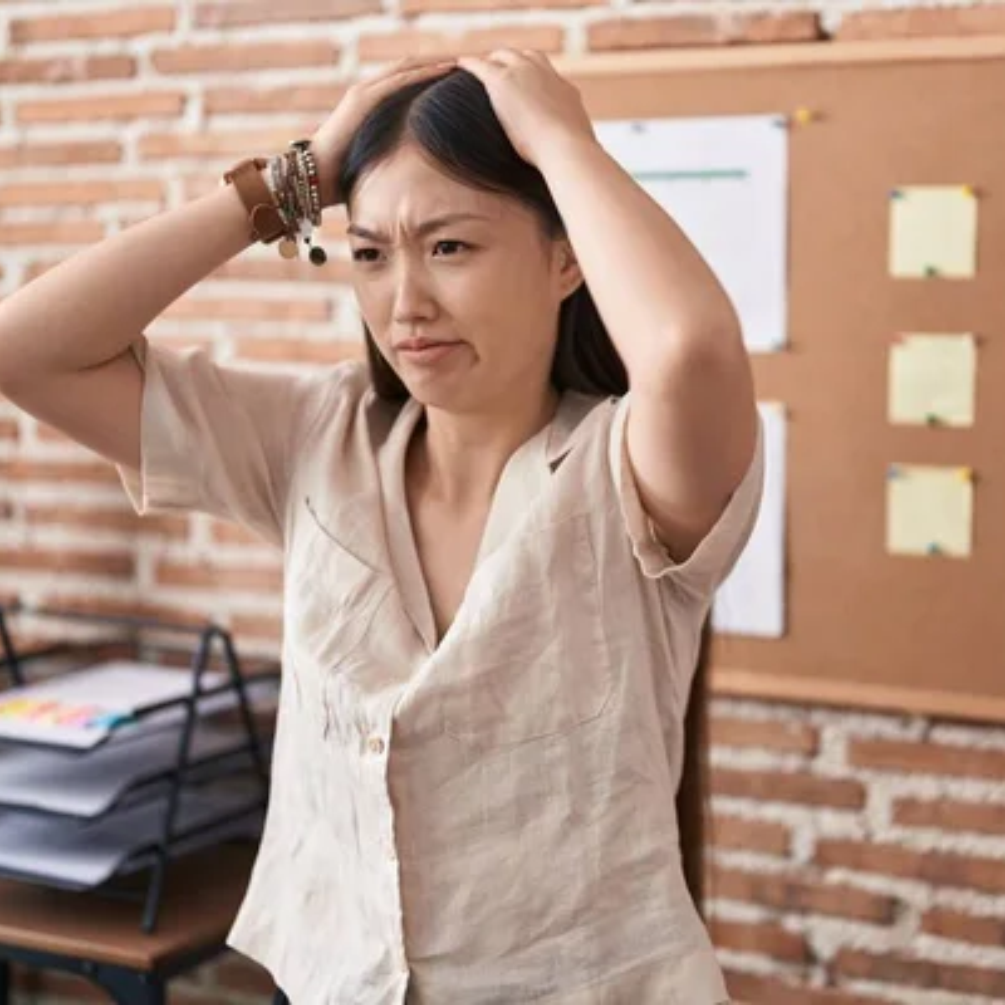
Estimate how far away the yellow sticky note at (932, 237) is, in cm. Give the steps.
Edge pixels: (932, 185), (932, 278)
Physical size ≈ 11.3 cm
Size in pixels = 278 - 185 = 93 px
Focal length ≈ 1630 px
Distance from the camera = focal length * physical size / size in pixels = 1630 * 11.3 / 93 = 198.1 cm
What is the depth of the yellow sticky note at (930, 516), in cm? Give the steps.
Edge pixels: (930, 465), (930, 556)
Physical size ≈ 11.2 cm
Size in pixels = 556 - 465 = 91 px
Distance from the camera = focal length * physical size / size in pixels = 1630 * 11.2 / 91 = 200.6 cm
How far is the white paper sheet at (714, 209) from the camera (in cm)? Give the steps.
Edge pixels: (752, 115), (752, 353)
Physical size ≈ 30.2 cm
Size in pixels = 353 - 115 = 238 px
Distance from the camera = focal length * physical size / size in pixels = 1630 * 30.2 / 238 = 206.8 cm
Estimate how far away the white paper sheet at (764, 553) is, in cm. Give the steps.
Edge pixels: (761, 401), (757, 637)
Physical size ≈ 30.6 cm
Size in pixels = sqrt((761 - 757)^2 + (637 - 401)^2) = 236 px
Distance from the camera = focal length * physical size / size in pixels = 1630 * 30.6 / 236 = 211.3 cm
